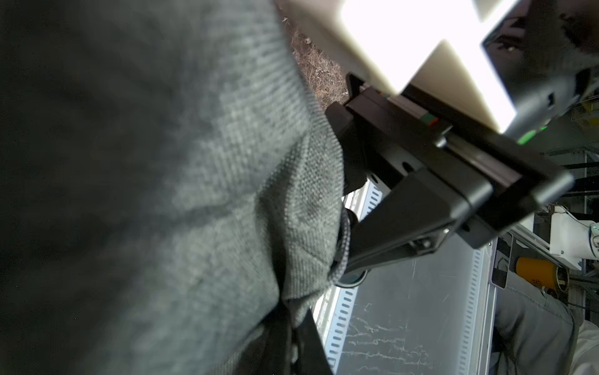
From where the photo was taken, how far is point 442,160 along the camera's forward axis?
0.078 meters

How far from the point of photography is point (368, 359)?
1.341 feet

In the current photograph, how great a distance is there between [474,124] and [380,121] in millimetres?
34

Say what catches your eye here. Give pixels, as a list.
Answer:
- grey pouch (194, 194)

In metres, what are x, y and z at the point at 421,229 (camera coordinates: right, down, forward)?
(0.047, 0.014, 0.076)

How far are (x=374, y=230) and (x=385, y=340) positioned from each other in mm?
467

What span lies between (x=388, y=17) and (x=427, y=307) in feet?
1.978

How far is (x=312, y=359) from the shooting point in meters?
0.061

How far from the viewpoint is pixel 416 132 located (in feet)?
0.283

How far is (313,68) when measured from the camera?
0.423 meters

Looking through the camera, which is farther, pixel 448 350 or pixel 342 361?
pixel 448 350

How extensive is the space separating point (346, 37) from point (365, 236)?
7.0 cm

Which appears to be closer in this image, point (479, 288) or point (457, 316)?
point (457, 316)

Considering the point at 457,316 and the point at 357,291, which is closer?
the point at 357,291

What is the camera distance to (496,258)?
0.589 meters

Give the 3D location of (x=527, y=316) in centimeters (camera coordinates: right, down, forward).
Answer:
(72.3, 37.1, 64.5)

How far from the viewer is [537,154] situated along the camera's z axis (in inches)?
2.73

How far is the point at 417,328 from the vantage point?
0.464m
